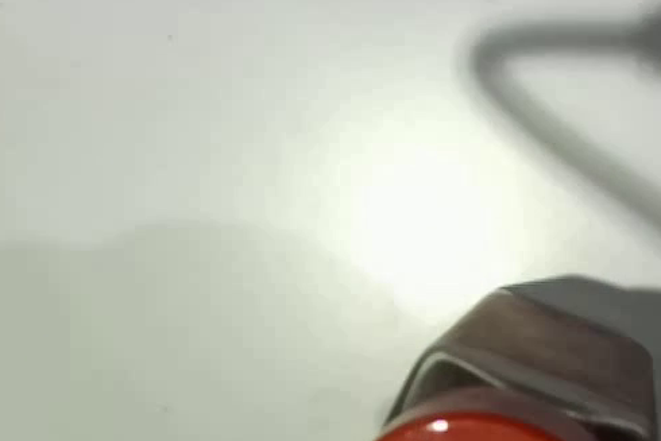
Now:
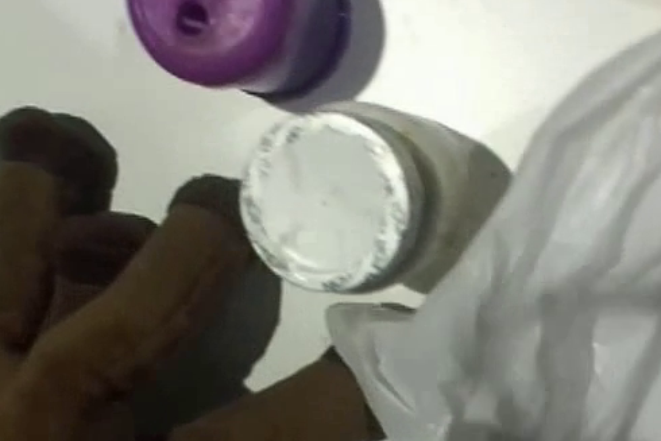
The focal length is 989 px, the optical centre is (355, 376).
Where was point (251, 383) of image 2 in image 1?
out of view
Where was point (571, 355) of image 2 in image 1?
out of view
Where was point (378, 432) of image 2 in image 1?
out of view
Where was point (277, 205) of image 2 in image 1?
out of view
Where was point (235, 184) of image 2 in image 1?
out of view
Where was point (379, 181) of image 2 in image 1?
out of view
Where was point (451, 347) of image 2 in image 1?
out of view
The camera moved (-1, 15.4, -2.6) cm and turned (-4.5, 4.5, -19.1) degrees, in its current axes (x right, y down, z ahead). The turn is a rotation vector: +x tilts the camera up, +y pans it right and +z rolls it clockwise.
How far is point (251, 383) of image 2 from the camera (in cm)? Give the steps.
In image 1: out of view, so can't triangulate
Depth ≈ 32.4 cm
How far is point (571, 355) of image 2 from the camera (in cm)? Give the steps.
In image 1: out of view, so can't triangulate
Depth ≈ 25.3 cm
